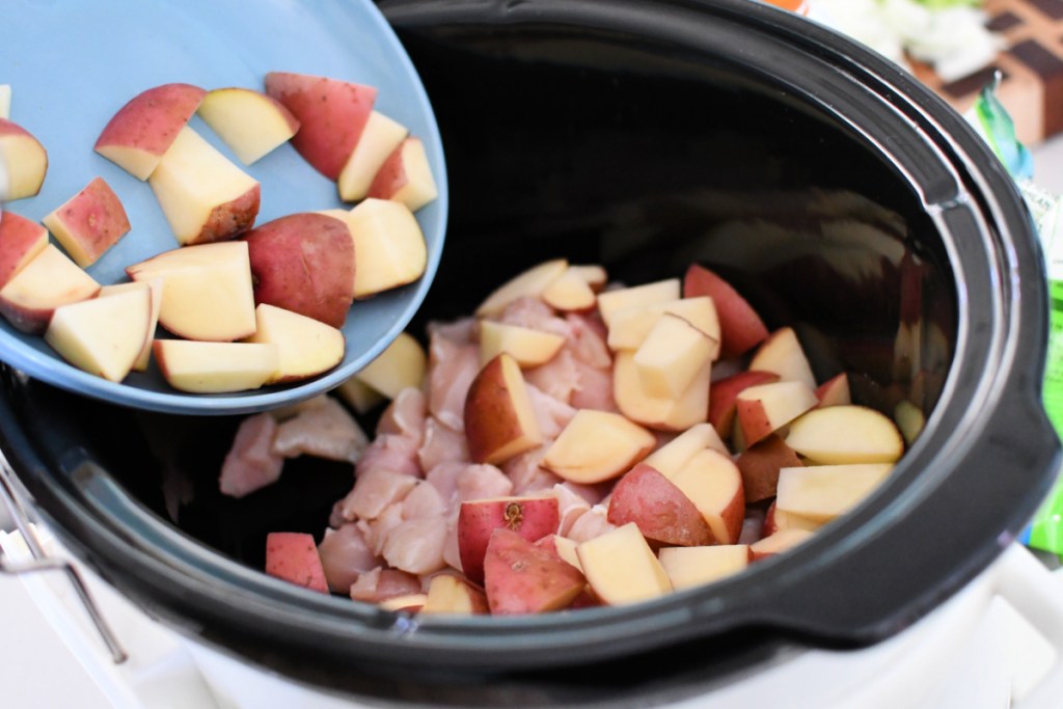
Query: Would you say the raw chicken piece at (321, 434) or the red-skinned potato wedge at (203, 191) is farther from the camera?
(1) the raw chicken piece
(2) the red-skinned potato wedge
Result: 1
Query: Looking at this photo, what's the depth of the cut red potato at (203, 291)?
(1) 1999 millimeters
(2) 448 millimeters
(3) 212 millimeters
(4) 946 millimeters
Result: 2
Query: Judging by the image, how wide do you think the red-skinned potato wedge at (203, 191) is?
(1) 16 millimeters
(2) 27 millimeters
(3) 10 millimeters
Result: 2
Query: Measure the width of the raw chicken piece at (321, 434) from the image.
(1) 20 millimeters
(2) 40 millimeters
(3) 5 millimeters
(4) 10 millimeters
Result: 1
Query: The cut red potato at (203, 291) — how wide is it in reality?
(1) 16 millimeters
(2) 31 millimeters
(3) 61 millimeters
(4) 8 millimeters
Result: 2
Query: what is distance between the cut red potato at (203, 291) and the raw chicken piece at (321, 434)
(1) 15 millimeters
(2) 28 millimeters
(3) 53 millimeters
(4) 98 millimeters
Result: 4
